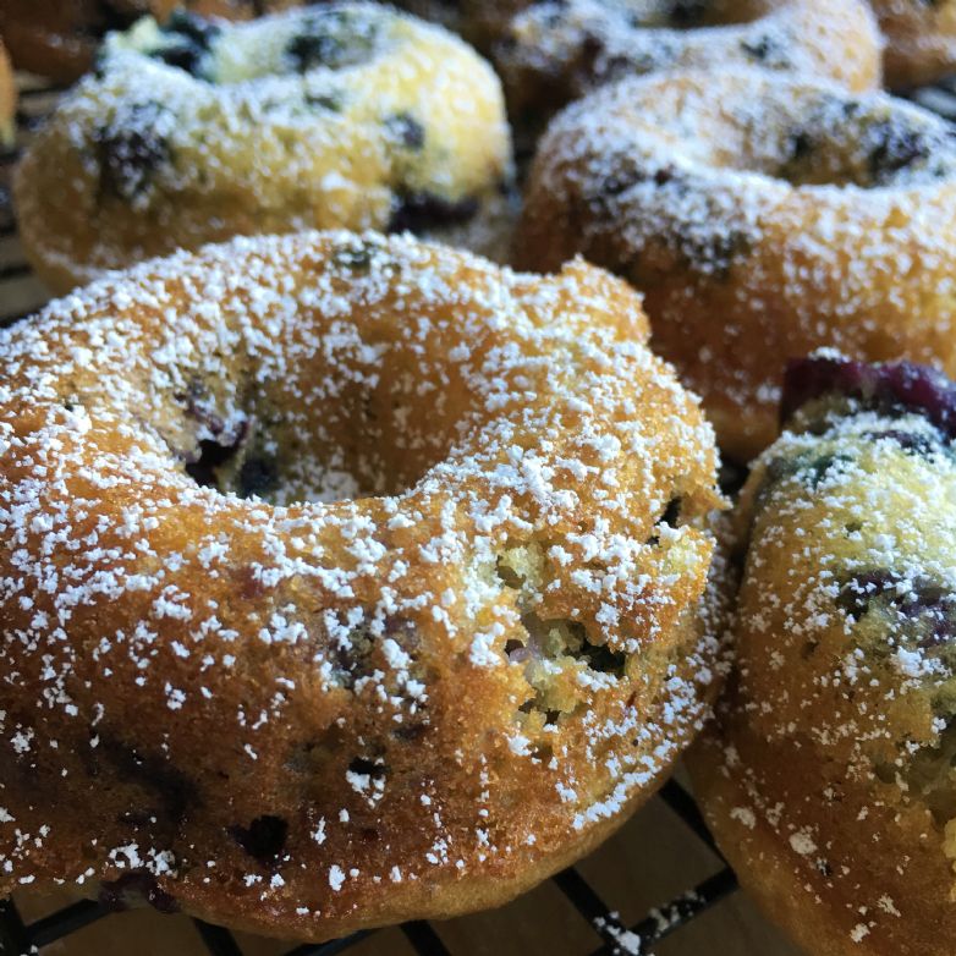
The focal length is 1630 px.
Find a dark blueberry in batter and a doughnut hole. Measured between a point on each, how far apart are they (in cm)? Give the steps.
Dark blueberry in batter: pixel (131, 152), depth ~ 18.4 cm
Doughnut hole: pixel (331, 413), depth ~ 15.6 cm
Difference in the image plane ~ 4.0 cm
Depth difference = 18.4 - 15.6 = 2.8 cm
Total distance = sqrt(difference in the image plane**2 + depth difference**2) = sqrt(4.0**2 + 2.8**2) = 4.9 cm
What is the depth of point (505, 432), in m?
0.141
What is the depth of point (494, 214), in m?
0.200
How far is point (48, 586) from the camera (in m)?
0.130
